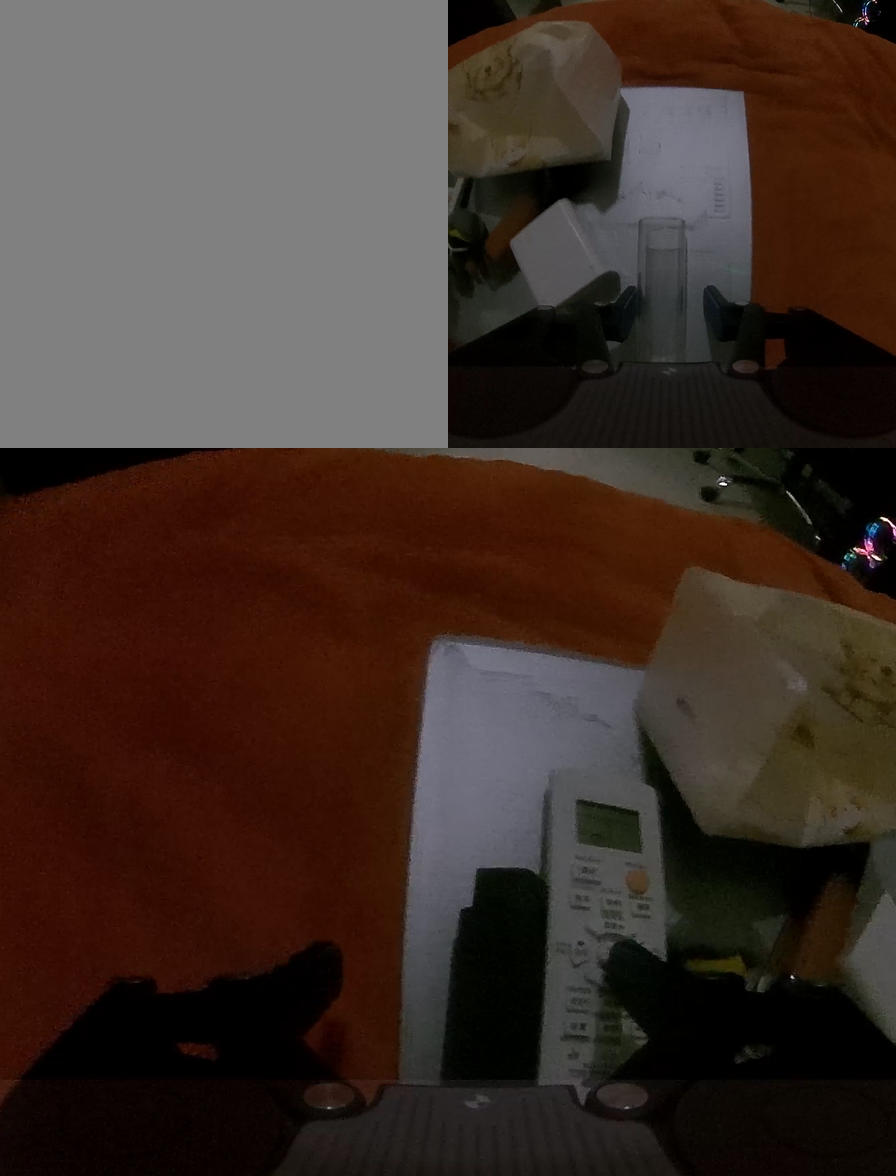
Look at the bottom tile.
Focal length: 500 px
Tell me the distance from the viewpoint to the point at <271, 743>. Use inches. 9.2 inches, roughly.
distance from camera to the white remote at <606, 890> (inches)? Its depth is about 6.6 inches.
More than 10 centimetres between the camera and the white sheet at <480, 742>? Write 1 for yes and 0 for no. 1
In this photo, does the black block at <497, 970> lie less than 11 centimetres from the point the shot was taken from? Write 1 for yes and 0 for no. 0
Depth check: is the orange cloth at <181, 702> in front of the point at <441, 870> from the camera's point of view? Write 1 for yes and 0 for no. 0
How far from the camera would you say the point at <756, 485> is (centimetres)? Around 119.5 centimetres.
